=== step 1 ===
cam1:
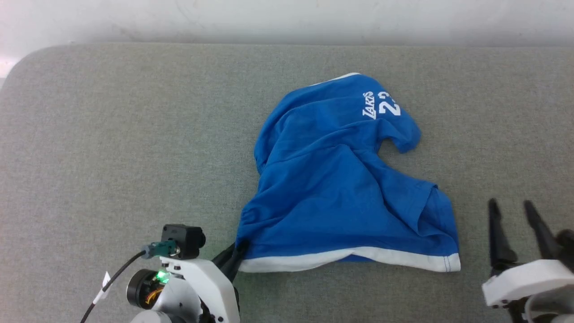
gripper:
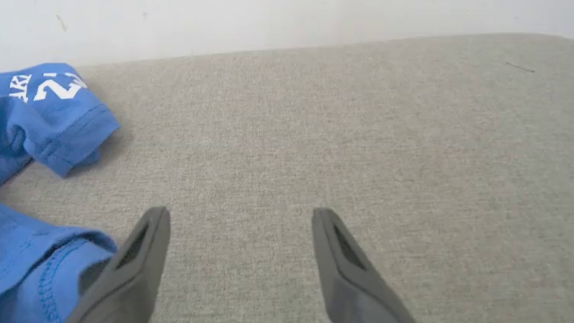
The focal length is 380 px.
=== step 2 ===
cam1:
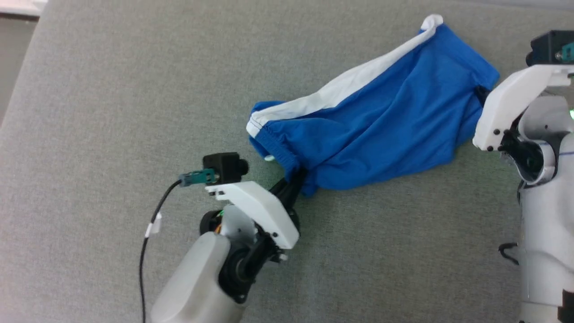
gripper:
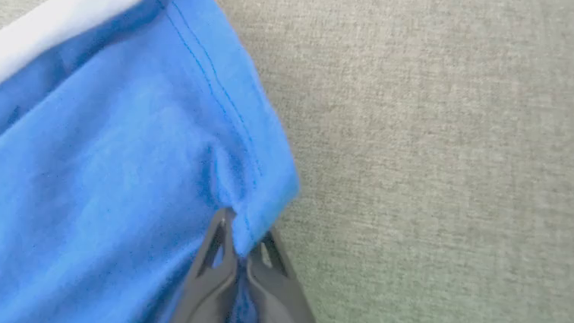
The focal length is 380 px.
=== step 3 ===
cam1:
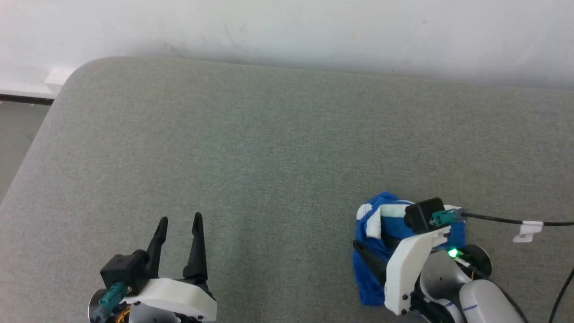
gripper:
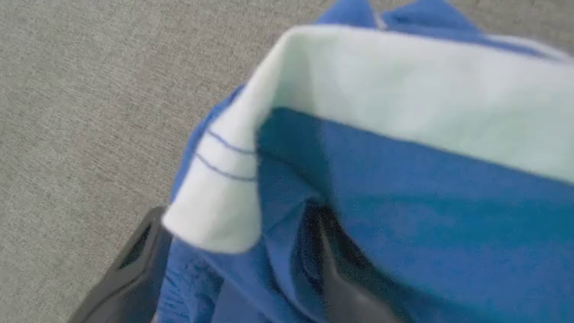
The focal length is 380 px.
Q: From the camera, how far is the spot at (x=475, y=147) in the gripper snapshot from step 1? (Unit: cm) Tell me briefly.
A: Roughly 23.5cm from the viewpoint.
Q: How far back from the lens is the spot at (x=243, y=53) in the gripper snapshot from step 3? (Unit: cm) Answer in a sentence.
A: I'd estimate 14.5cm.
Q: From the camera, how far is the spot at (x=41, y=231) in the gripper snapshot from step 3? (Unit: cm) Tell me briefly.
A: About 14.7cm.
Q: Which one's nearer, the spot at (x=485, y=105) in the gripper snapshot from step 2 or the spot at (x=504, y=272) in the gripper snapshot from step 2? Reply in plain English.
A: Closer: the spot at (x=504, y=272) in the gripper snapshot from step 2
